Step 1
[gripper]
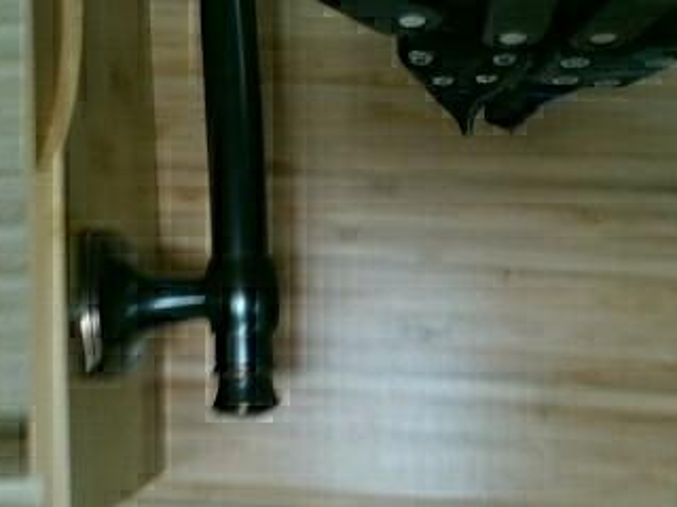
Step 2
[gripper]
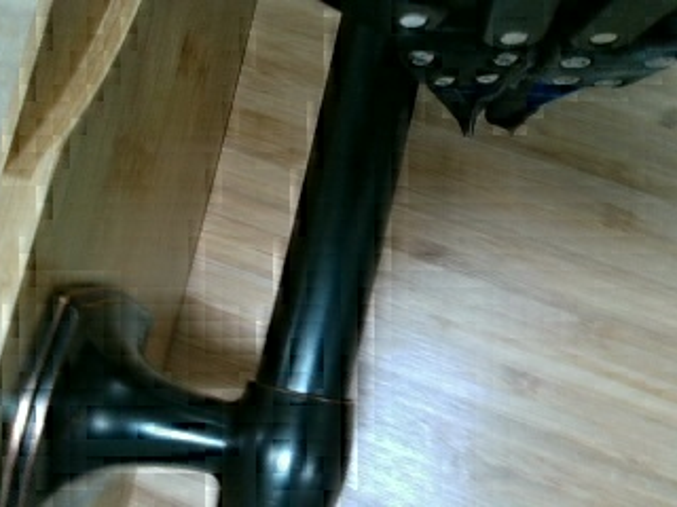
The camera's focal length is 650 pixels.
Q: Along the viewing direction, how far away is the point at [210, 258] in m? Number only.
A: 0.209
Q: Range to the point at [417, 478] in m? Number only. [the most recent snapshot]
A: 0.196
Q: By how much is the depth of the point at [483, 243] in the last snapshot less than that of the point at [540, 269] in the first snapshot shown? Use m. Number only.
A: 0.091
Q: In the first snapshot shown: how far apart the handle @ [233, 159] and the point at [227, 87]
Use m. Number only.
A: 0.028
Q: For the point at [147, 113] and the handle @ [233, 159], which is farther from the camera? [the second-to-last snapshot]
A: point at [147, 113]
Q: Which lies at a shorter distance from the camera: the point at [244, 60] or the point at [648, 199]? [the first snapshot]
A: point at [244, 60]
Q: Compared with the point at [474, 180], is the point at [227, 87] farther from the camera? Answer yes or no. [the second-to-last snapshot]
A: no
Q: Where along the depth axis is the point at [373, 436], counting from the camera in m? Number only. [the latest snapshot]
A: 0.199
